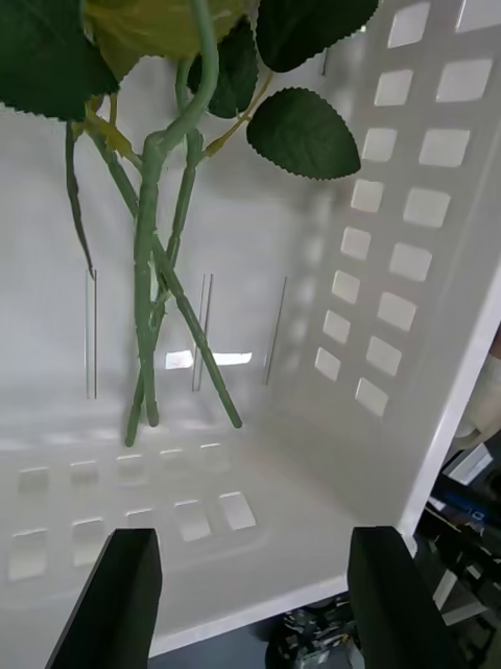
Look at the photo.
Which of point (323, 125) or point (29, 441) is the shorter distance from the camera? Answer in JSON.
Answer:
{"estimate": "point (323, 125)"}
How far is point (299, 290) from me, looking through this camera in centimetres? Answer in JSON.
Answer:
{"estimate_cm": 25.1}
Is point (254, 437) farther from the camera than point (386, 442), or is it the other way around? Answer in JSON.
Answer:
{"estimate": "point (254, 437)"}
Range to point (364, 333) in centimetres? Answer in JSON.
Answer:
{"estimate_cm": 22.3}
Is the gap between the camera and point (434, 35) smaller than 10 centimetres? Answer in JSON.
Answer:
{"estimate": false}
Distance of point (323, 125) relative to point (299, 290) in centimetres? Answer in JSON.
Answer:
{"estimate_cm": 10.3}
